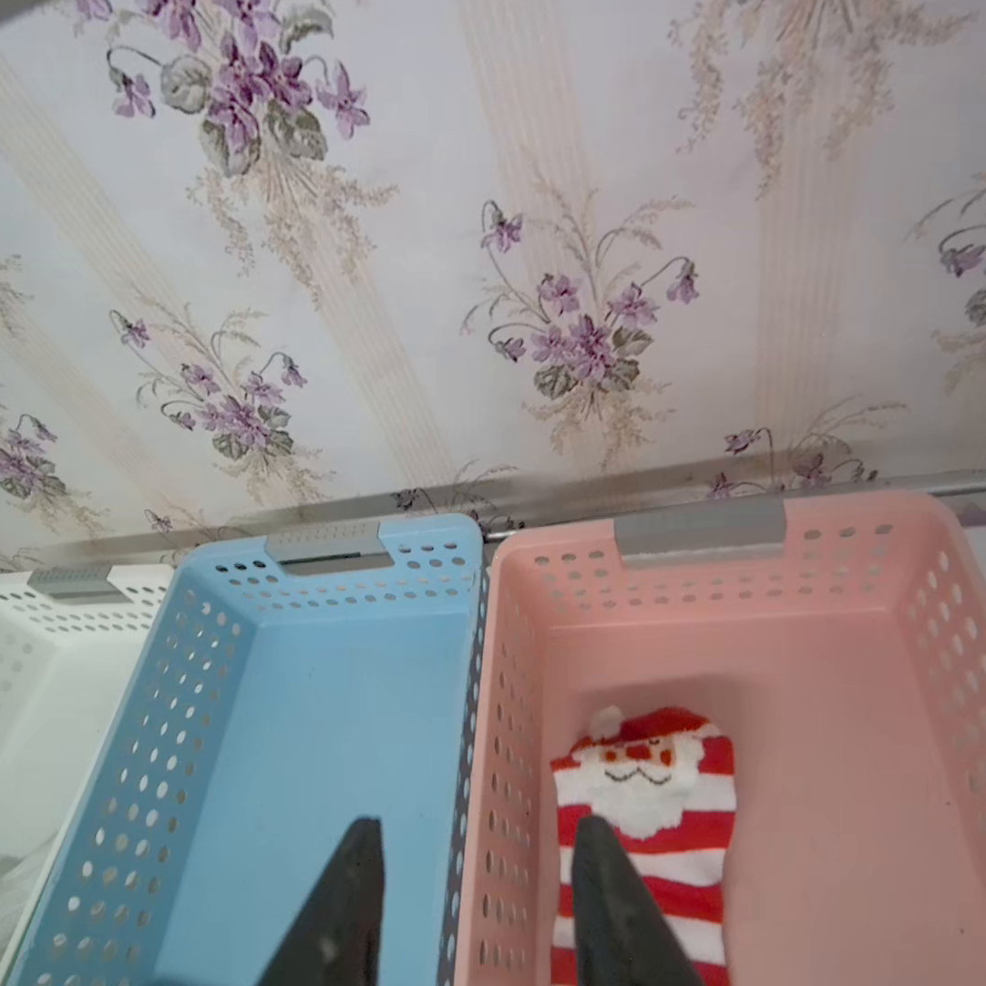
Which direction along the image's vertical axis must the gripper shift to point at the pink basket at pixel (931, 920)?
=> down
depth from camera for the pink basket at pixel (931, 920)
Give it in cm. Roughly is fine.
=> about 25 centimetres
Would a 50 centimetres advance of the TCP along its approach vector fall short of the blue basket at pixel (293, 719)?
=> no
